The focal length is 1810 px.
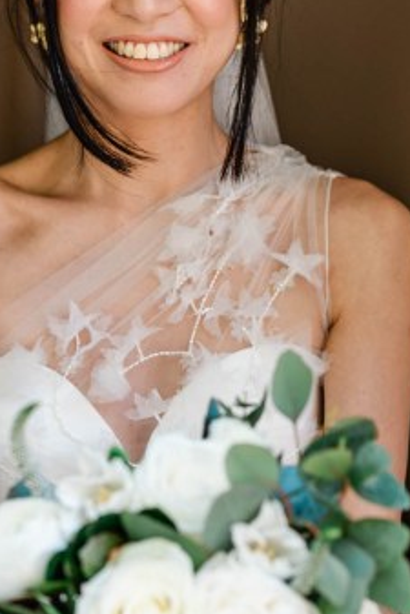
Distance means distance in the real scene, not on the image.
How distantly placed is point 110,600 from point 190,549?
80mm

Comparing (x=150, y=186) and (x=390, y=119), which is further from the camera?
(x=390, y=119)

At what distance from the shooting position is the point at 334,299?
2.23 meters

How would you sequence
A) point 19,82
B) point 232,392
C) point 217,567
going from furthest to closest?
point 19,82 > point 232,392 > point 217,567

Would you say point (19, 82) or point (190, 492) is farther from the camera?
point (19, 82)

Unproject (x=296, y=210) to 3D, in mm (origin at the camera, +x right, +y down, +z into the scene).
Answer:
(118, -125, 2345)

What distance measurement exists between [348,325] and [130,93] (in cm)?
38

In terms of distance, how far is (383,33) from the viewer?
6894 millimetres

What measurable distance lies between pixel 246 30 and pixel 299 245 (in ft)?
0.91

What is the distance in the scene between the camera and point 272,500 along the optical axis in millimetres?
1321

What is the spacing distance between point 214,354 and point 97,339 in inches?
6.0

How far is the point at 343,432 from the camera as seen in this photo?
4.35 ft

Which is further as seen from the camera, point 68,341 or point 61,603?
point 68,341

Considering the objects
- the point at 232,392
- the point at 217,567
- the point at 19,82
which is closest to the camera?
the point at 217,567

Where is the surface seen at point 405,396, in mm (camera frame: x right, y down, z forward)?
(233, 104, 2116)

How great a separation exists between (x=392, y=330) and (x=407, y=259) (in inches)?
4.3

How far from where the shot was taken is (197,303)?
232 centimetres

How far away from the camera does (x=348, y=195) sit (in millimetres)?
2300

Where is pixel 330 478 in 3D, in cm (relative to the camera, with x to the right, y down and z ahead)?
(9, 12, 131)

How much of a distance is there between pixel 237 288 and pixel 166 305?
0.09m

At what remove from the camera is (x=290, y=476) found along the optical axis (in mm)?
1349

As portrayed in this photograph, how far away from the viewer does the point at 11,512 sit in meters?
1.32

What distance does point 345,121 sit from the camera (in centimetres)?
699
